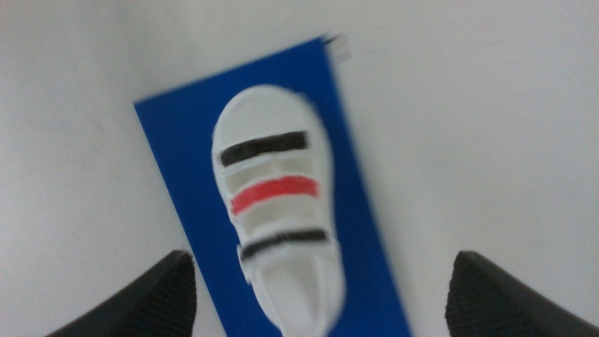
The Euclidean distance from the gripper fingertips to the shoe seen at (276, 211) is 3 inches.
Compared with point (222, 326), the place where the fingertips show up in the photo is higher.
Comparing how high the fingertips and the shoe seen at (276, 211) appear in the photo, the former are lower.
